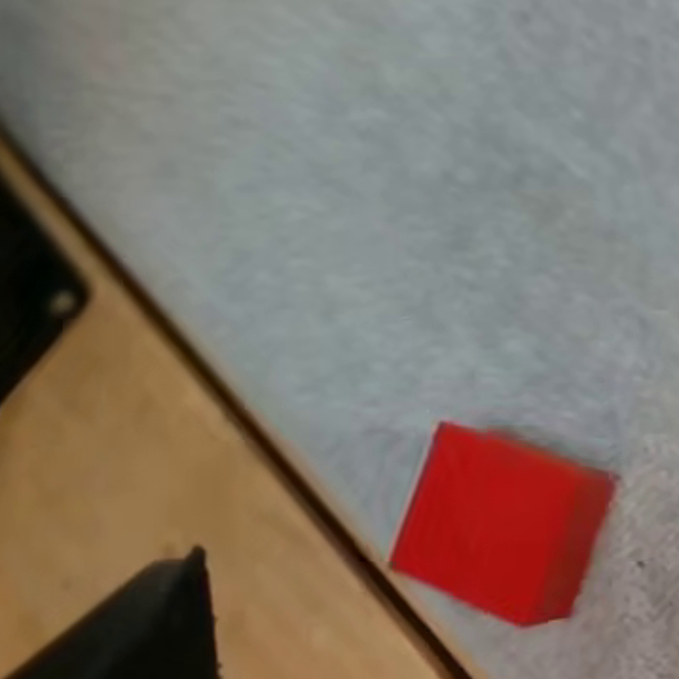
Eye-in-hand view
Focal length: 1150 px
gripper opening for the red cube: 5.1 centimetres.
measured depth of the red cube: 28.7 centimetres.
